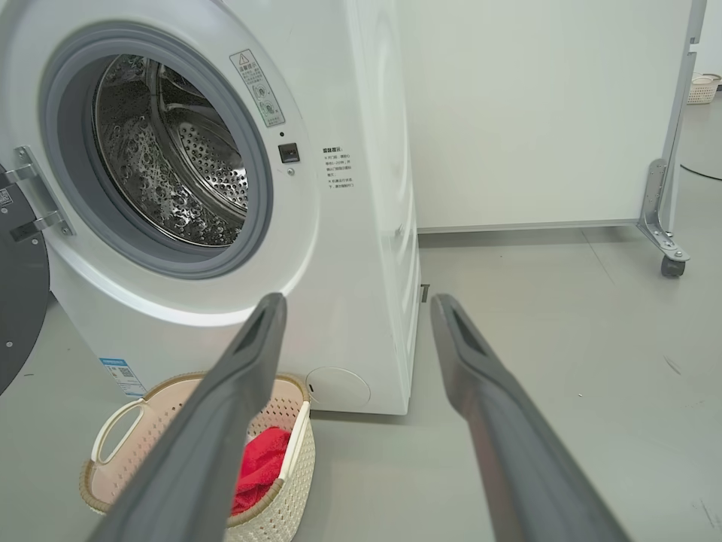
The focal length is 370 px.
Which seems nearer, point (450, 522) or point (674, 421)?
point (450, 522)

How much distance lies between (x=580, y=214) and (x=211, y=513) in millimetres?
1157

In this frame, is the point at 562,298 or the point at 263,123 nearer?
the point at 263,123

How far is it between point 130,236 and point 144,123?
177 mm

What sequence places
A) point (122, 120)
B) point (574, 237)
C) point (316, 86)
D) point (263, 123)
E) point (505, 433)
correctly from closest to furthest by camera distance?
point (505, 433) < point (316, 86) < point (263, 123) < point (122, 120) < point (574, 237)

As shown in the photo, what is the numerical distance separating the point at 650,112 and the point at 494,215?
402 mm

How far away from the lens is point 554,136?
941mm

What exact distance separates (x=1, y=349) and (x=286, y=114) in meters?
0.504

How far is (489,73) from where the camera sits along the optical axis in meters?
0.897

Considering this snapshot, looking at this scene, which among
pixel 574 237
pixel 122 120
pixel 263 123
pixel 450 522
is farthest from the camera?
pixel 574 237

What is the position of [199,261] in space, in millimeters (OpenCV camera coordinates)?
(-245, -16, 543)

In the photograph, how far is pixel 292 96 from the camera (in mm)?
390

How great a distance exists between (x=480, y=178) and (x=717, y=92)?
2.484 metres

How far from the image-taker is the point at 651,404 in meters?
0.611

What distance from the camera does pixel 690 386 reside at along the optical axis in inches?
24.77

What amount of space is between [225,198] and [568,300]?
2.558 feet

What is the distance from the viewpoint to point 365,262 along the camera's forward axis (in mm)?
473

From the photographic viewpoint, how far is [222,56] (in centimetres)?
39.8

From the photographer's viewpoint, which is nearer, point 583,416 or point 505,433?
point 505,433

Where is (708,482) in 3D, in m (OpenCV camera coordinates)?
(0.479, 0.290, 0.489)

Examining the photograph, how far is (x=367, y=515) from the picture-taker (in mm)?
509

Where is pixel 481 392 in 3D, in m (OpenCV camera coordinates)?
(0.025, 0.025, 0.077)

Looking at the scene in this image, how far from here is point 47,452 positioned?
67.4cm
